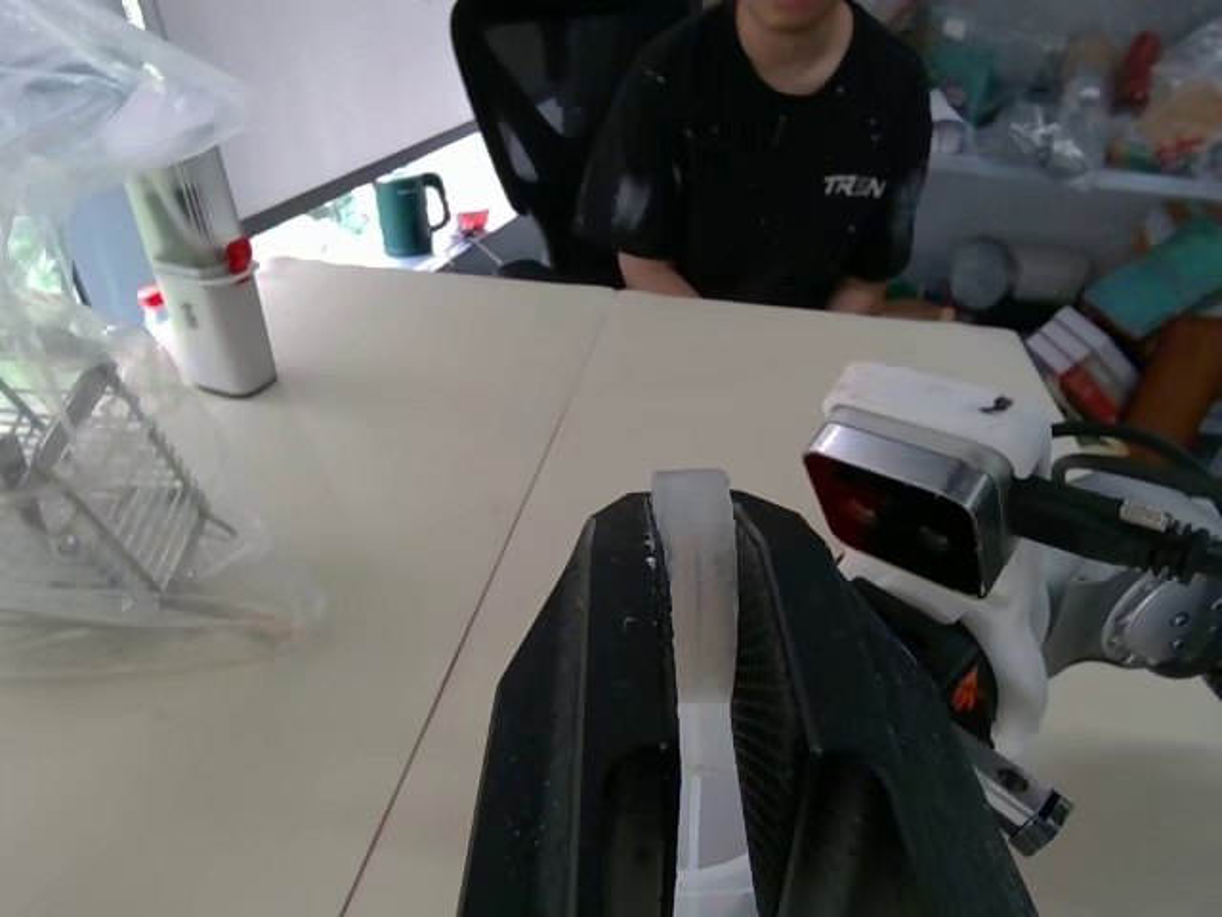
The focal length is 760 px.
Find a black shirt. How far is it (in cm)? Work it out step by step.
Pixel: (774, 195)
Edges: (604, 130), (924, 167)
Apparent span = sqrt((924 - 604)^2 + (167 - 130)^2) = 322 px
Physical span: about 40.2 cm
Distance from the camera = focal length * physical span / apparent span = 760 * 40.2 / 322 = 94.9 cm
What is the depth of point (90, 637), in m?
0.37
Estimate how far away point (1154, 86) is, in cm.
128.7
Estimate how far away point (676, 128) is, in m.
0.90
